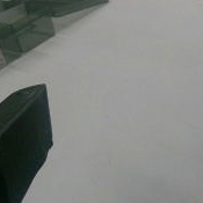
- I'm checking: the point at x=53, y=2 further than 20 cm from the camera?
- yes
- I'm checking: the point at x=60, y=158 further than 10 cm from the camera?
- yes
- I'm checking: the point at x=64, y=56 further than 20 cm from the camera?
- yes
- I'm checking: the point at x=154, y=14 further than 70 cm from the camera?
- no
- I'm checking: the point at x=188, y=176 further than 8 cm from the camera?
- yes
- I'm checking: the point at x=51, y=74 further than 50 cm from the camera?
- no
